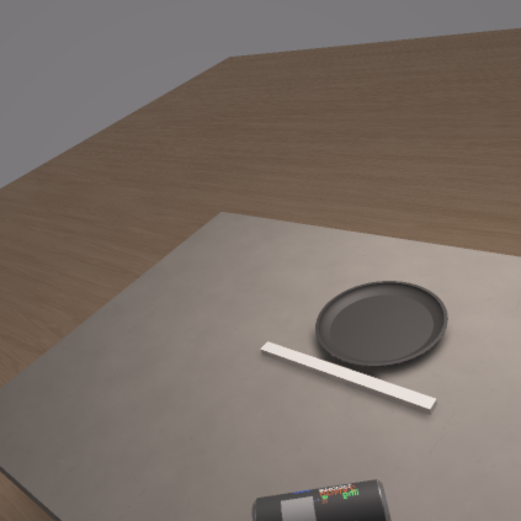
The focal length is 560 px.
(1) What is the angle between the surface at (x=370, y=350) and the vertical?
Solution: Around 90°
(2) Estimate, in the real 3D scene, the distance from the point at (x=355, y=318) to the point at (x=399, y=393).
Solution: Around 17 centimeters
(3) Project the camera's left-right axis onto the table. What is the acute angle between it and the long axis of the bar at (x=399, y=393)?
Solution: Around 38°
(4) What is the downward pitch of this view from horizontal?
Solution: Around 32°
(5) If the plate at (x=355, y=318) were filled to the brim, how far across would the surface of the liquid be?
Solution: Around 17 centimeters
